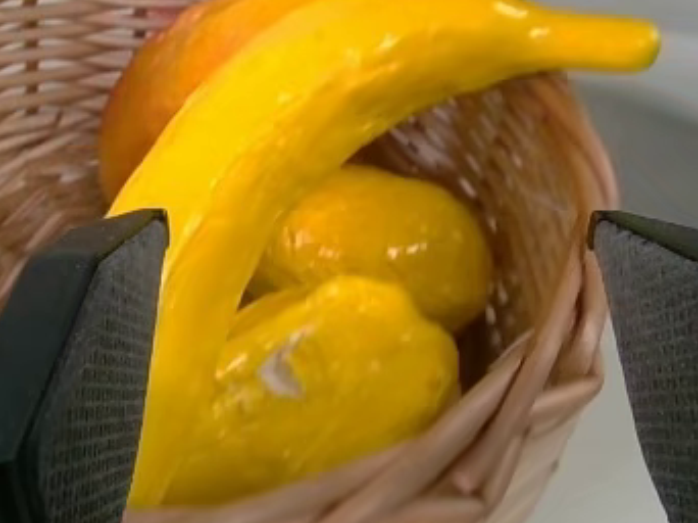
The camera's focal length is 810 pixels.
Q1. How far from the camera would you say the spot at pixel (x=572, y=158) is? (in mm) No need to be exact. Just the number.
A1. 182

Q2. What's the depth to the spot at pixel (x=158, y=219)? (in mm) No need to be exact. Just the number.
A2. 104

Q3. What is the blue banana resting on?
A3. The banana is actually yellow, and it rests in a wicker basket with other fruit.

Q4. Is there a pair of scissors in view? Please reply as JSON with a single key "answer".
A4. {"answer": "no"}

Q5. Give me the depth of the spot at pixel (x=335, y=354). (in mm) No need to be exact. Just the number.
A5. 171

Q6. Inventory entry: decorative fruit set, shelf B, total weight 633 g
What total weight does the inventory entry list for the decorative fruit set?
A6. The entry lists a total weight of 633 g.

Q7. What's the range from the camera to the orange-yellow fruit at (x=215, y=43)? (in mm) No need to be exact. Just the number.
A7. 216

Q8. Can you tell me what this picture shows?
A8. A gripper's two dark jaws are positioned around a woven basket holding a shiny yellow banana and other glossy yellow and orange fruit that look artificial.

